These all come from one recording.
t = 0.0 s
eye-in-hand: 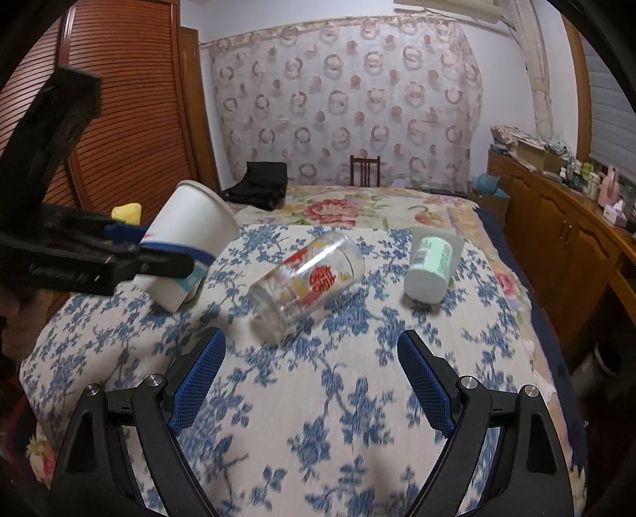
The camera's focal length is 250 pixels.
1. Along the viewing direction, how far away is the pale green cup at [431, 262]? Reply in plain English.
From where the picture was taken, the pale green cup at [431, 262] is about 218 mm away.
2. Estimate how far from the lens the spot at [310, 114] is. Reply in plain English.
Looking through the camera, the spot at [310, 114] is about 1733 mm away.
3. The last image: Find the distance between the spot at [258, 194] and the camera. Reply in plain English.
From the lens, the spot at [258, 194] is about 1173 mm away.
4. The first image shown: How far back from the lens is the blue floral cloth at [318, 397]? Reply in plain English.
The distance from the camera to the blue floral cloth at [318, 397] is 167 mm.
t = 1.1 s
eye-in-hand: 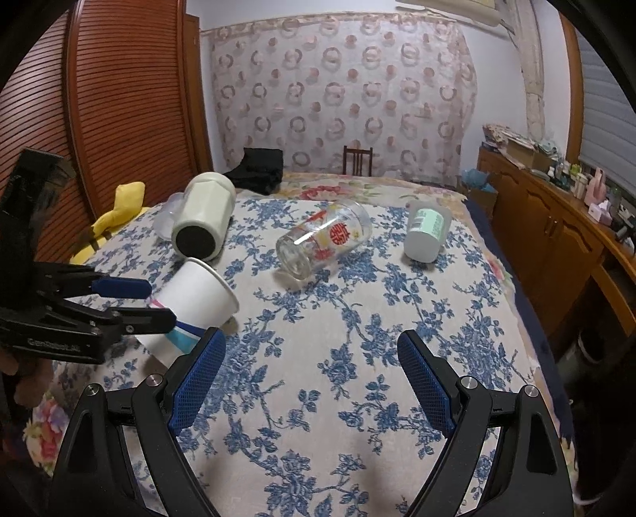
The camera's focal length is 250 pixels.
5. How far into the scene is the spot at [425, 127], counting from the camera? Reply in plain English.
The spot at [425, 127] appears at a camera distance of 1603 mm.
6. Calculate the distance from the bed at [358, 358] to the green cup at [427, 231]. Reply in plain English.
The straight-line distance between the bed at [358, 358] and the green cup at [427, 231] is 167 mm.
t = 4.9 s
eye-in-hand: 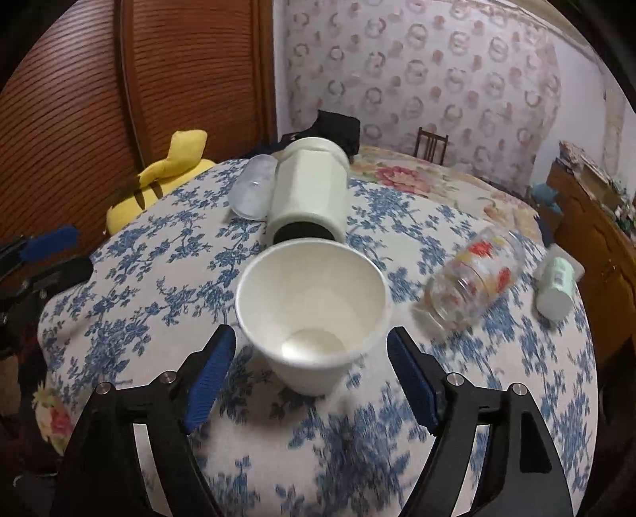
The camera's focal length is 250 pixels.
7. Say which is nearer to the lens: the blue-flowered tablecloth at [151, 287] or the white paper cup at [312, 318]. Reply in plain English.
Of the blue-flowered tablecloth at [151, 287] and the white paper cup at [312, 318], the shallower in depth is the white paper cup.
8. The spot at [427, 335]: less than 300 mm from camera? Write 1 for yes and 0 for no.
1
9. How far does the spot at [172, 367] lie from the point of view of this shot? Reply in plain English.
The estimated depth of the spot at [172, 367] from the camera is 156 mm.
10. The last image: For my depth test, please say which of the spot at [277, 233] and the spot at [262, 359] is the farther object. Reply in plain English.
Of the spot at [277, 233] and the spot at [262, 359], the one farther from the camera is the spot at [277, 233].
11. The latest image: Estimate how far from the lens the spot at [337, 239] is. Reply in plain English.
Measured from the camera, the spot at [337, 239] is 197 mm away.
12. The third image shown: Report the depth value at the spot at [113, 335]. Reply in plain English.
The photo places the spot at [113, 335] at a depth of 167 mm.
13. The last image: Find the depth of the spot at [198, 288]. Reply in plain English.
The spot at [198, 288] lies at roughly 212 mm from the camera.
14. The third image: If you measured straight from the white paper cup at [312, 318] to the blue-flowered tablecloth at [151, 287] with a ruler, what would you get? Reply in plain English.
Straight-line distance, the white paper cup at [312, 318] to the blue-flowered tablecloth at [151, 287]: 176 mm.
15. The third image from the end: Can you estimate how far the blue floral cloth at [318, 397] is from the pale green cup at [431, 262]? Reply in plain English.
From the pale green cup at [431, 262] to the blue floral cloth at [318, 397] it is 161 mm.
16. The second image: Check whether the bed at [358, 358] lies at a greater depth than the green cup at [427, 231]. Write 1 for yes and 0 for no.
0
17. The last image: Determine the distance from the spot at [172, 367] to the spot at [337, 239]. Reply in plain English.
The spot at [337, 239] lies at a distance from the spot at [172, 367] of about 168 mm.
